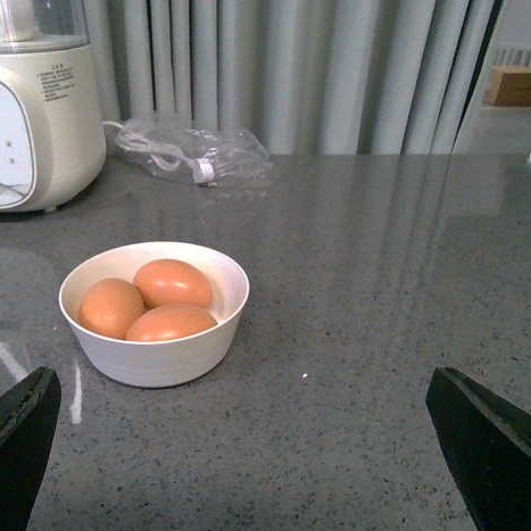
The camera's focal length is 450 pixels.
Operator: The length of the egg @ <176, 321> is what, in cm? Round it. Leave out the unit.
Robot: 5
